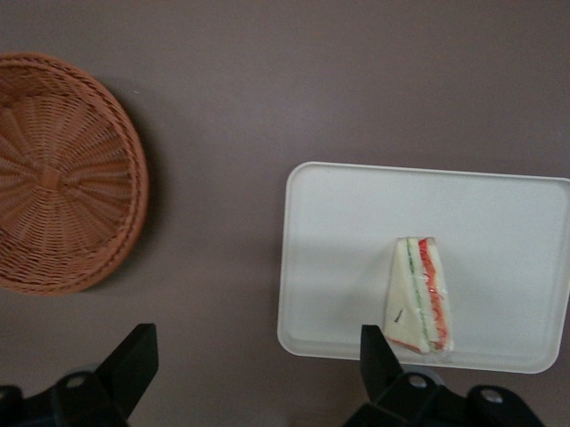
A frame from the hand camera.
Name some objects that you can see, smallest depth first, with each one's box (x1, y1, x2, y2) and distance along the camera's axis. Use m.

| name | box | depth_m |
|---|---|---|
| sandwich | [384, 238, 453, 353] | 0.388 |
| white plastic tray | [278, 163, 570, 373] | 0.449 |
| brown wicker basket | [0, 53, 148, 295] | 0.452 |

